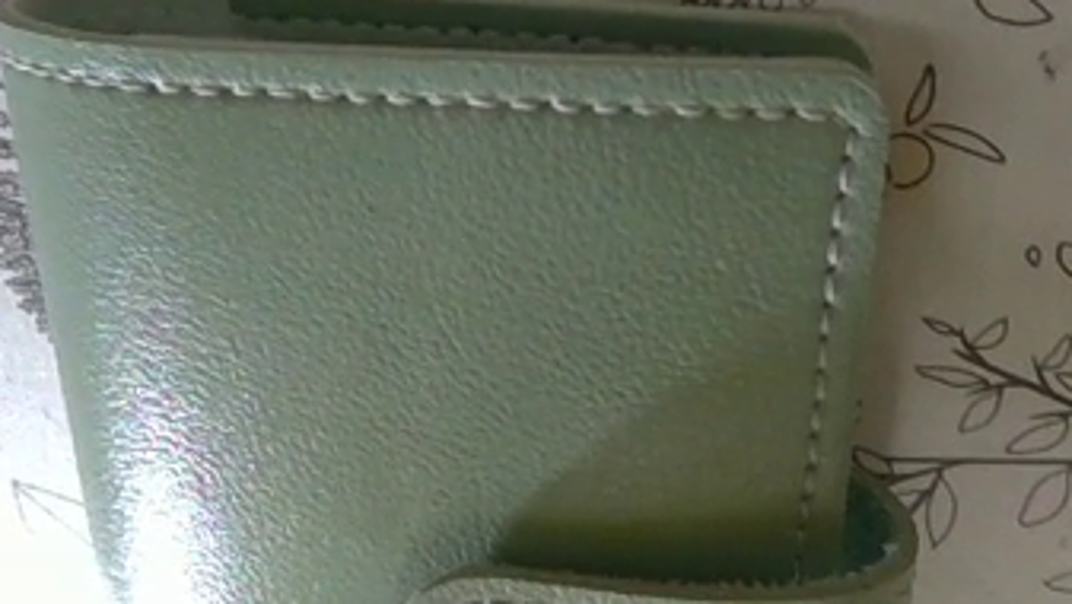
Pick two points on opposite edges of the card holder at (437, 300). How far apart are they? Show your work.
Real size ≈ 7.1 cm
Edge pixels: (84, 487), (876, 487)
Size in pixels = 876 - 84 = 792 px
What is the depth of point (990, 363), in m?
0.112
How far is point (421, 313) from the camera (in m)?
0.097
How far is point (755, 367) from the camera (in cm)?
9.6
